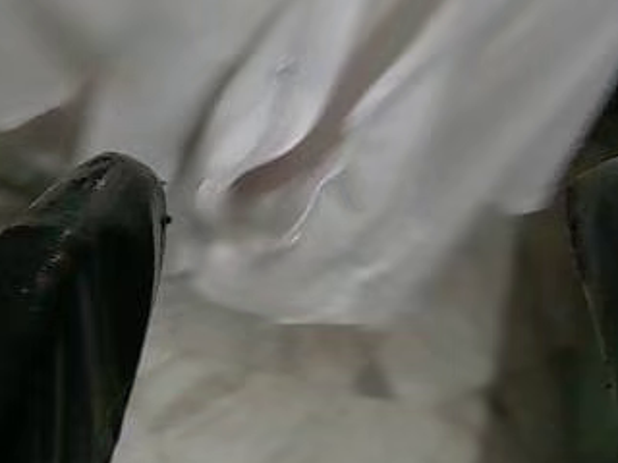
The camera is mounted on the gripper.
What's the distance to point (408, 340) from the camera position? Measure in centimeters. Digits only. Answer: 97.4
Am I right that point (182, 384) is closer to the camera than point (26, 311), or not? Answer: no
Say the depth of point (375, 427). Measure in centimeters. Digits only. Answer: 90.9
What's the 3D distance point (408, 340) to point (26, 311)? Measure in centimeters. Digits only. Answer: 93.0
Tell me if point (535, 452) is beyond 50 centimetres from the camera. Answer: yes
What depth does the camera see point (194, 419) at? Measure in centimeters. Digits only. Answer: 86.8
